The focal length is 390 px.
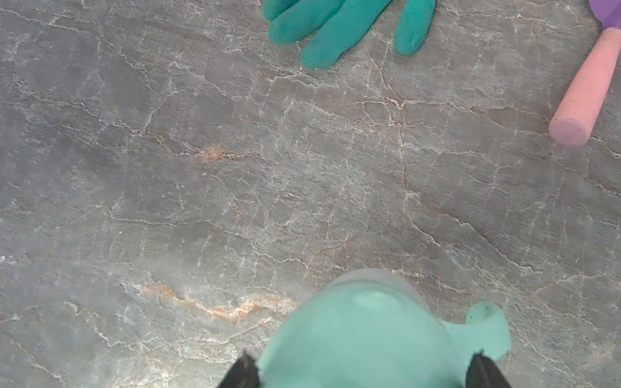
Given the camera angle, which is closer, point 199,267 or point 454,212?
point 454,212

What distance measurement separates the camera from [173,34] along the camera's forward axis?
343 mm

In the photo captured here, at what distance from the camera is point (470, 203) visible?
0.272 meters

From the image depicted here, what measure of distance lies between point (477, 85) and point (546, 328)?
0.170 m

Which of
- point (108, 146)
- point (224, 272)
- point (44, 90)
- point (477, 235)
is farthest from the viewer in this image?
point (44, 90)

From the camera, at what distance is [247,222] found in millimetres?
300

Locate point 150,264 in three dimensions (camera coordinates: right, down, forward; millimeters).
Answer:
(-115, 47, 307)

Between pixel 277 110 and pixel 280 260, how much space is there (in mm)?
110

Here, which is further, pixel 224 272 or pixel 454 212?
pixel 224 272

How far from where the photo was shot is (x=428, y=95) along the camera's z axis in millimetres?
292

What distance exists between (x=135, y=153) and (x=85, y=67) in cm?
9.2

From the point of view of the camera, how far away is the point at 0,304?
12.72 inches

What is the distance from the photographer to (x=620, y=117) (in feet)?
0.860

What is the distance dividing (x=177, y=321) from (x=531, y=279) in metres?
0.250

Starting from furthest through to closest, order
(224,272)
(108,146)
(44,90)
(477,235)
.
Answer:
(44,90)
(108,146)
(224,272)
(477,235)

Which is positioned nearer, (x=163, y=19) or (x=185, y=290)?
(x=185, y=290)

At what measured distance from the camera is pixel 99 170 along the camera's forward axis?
0.330m

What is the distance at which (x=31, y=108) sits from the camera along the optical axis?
0.352 meters

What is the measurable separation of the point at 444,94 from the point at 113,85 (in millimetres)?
275

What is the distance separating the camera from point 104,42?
353 millimetres

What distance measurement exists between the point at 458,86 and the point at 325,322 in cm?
24.4

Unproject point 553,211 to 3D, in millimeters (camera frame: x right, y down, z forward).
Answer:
(176, 12, 260)

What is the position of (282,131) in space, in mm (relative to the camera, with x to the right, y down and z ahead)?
(-20, -47, 309)
